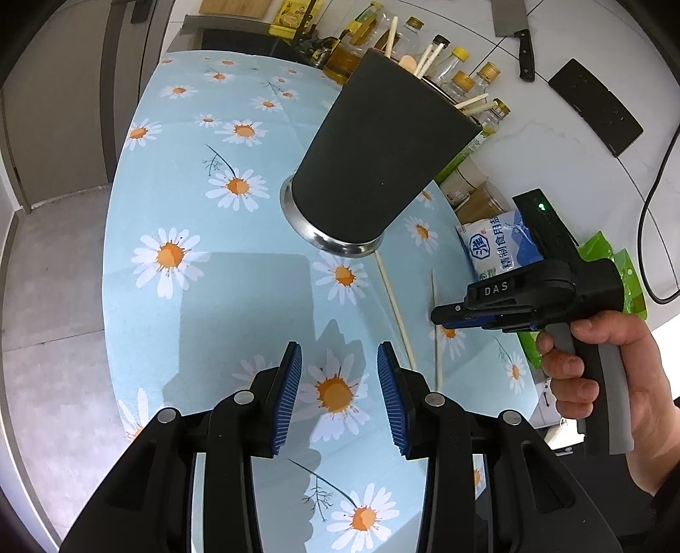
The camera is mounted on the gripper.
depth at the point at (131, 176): 17 cm
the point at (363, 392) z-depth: 19 cm
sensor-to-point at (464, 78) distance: 29 cm
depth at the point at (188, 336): 15 cm
